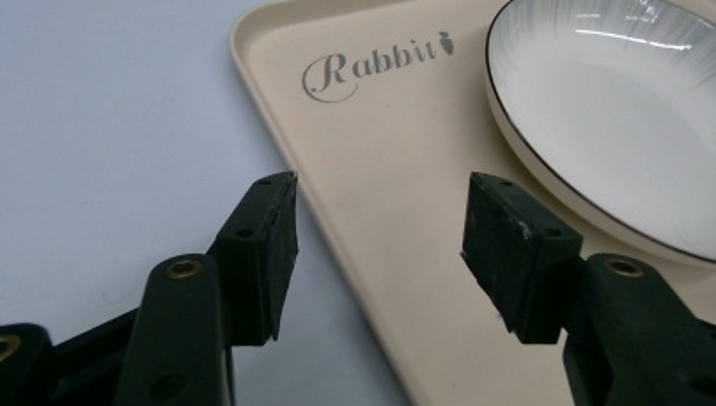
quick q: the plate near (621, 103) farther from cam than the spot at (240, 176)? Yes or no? Yes.
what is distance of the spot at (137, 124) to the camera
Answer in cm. 17.0 centimeters.
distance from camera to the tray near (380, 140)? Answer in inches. 7.3 inches.
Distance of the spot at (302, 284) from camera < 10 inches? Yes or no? Yes.
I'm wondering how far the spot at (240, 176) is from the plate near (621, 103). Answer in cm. 22.3 centimeters.
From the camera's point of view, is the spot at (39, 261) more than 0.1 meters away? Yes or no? Yes.
